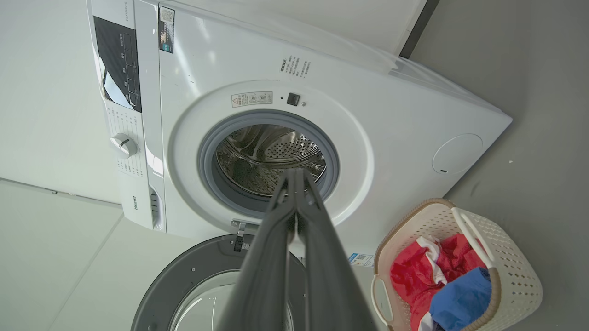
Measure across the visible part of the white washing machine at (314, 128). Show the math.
Real size: about 83.4 cm
Endpoints: (106, 116), (494, 139)
Size in the image = sqrt((494 - 106)^2 + (139 - 116)^2) = 389 px
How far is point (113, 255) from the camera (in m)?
1.263
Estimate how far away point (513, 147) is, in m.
0.480
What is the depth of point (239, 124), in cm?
47.8
